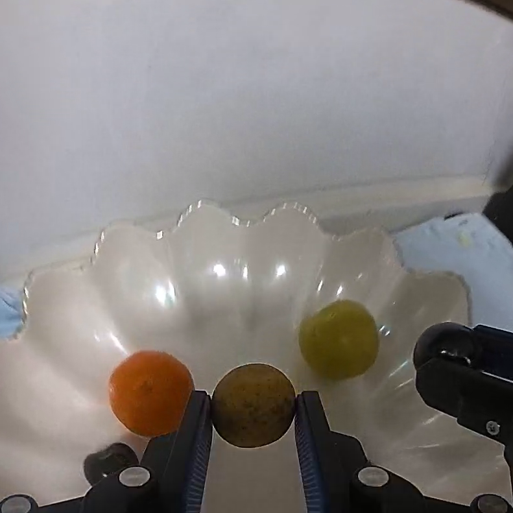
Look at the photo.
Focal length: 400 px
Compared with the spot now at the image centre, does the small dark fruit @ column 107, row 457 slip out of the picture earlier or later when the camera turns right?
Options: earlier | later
earlier
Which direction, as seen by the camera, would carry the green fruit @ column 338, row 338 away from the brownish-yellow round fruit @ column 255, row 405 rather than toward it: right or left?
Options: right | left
right
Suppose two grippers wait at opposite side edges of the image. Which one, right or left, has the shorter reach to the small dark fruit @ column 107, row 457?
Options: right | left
left
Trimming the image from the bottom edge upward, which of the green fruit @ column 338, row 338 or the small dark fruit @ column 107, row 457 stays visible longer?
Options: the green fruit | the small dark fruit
the green fruit
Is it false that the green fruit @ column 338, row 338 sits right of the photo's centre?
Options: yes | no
no
